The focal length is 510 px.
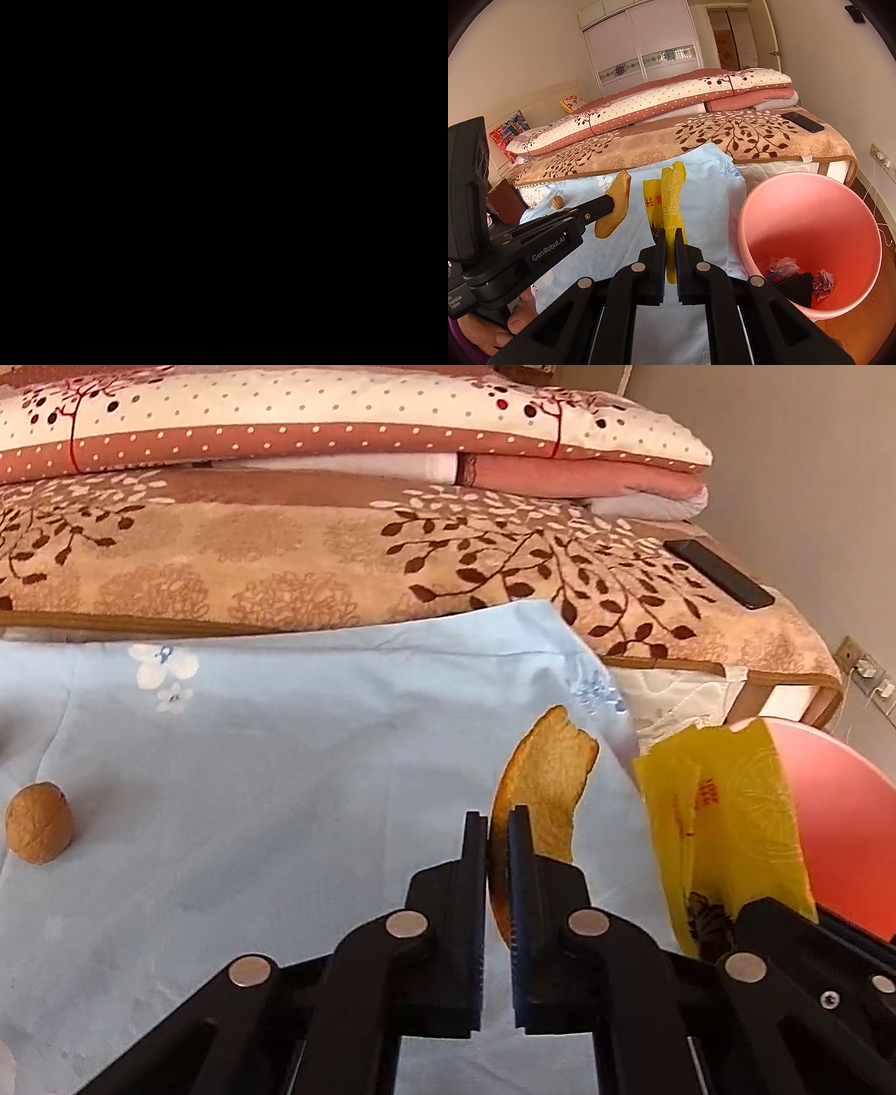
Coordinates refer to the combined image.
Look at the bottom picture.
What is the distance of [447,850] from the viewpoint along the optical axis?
239 mm

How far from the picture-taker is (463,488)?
1.897ft

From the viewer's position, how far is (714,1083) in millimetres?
57

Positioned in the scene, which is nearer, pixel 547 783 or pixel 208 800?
pixel 547 783

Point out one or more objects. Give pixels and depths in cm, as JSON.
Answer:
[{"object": "light blue sheet", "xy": [245, 768], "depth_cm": 24.8}, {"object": "bed", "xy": [295, 563], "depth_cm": 39.6}, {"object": "orange peel", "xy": [547, 790], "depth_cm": 12.9}]

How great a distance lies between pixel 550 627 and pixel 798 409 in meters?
1.634

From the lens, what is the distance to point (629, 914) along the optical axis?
0.218m

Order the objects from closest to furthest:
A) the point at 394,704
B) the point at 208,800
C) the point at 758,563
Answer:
the point at 208,800 → the point at 394,704 → the point at 758,563

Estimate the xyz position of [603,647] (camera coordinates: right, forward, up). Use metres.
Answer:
(0.138, 0.436, 0.074)

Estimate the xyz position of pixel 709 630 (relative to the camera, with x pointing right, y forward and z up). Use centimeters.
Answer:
(26.6, 46.2, 9.9)

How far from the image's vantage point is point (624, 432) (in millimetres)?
530

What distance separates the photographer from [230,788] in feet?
0.779

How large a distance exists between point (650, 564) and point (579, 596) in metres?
0.149

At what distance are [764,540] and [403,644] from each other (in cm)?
161.1

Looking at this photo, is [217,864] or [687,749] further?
[217,864]

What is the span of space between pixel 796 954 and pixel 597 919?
0.068 meters

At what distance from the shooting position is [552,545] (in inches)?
19.36

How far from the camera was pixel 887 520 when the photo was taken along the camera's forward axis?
0.891m
